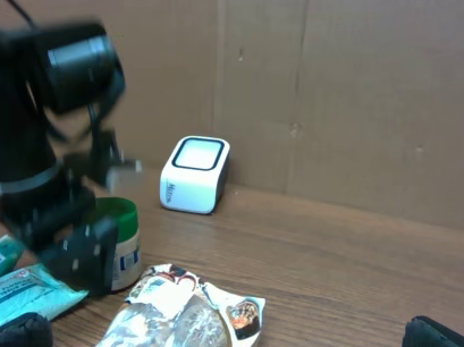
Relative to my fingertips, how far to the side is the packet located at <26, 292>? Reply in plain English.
Measured sideways from the fingers, the position of the packet located at <26, 292> is 19.2cm left.

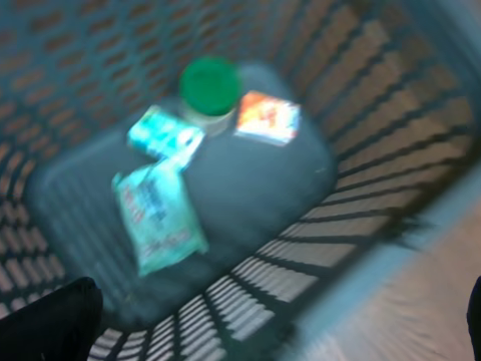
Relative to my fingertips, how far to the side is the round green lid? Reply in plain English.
Measured sideways from the fingers, the position of the round green lid is 7.3cm left.

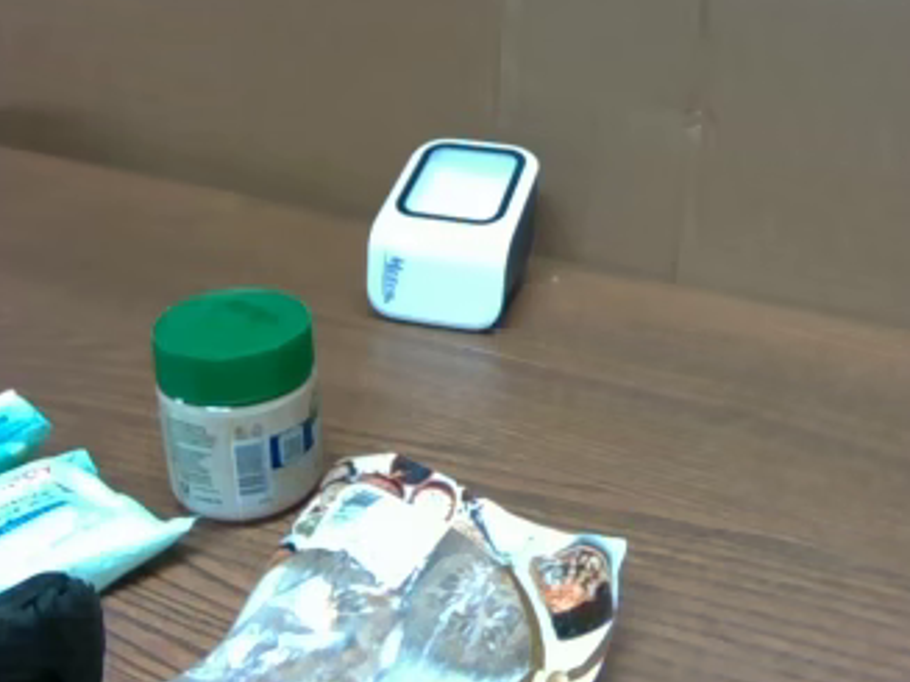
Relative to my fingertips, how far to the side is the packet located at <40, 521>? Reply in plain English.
Measured sideways from the fingers, the position of the packet located at <40, 521> is 19.2cm left.

